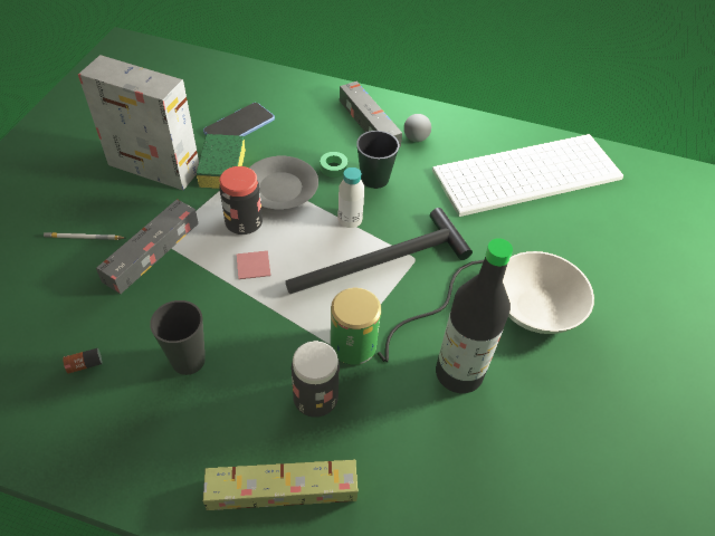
What's the camera's distance to the box at (148, 246)? Tell me briefly. Answer: Looks like 111.7 cm.
What is the Euclidean distance between the bottle at (475, 323) and pixel (126, 276)? Tell me briefly. Answer: ~58.2 cm
What's the distance between the box at (148, 246) and pixel (196, 50)? Tell me briefly. Answer: It comes to 62.9 cm.
What distance is the bottle at (475, 323) from the camera at? Tell me briefly. Answer: It's roughly 87.0 cm from the lens.
how about pixel (89, 382), is it farther than 40 cm from the camera Answer: yes
Need to know the nearer one: pixel (670, 209) or pixel (546, 359). Tell me briefly. Answer: Pixel (546, 359), I think.
Tell me: pixel (196, 50) or pixel (447, 332), which is nearer the camera? Tell me briefly. Answer: That would be pixel (447, 332).
Distance, pixel (546, 359) to pixel (89, 382)? Tell me briefly. Answer: My estimate is 70.9 cm.
